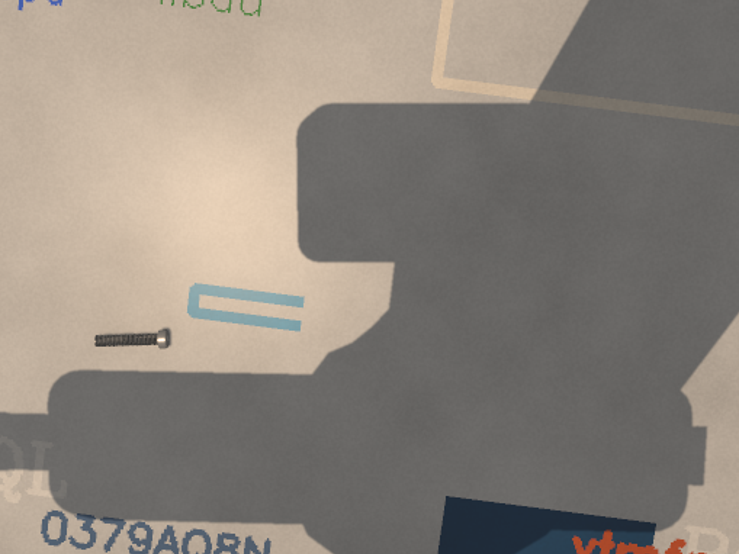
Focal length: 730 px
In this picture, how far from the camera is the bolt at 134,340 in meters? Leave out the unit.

0.174

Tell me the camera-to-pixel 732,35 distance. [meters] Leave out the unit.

0.181

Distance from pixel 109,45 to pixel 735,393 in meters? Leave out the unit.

0.176

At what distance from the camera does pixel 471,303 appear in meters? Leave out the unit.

0.182

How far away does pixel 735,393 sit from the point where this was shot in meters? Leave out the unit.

0.189

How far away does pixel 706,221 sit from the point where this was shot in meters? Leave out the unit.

0.185

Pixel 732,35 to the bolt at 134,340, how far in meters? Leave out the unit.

0.161

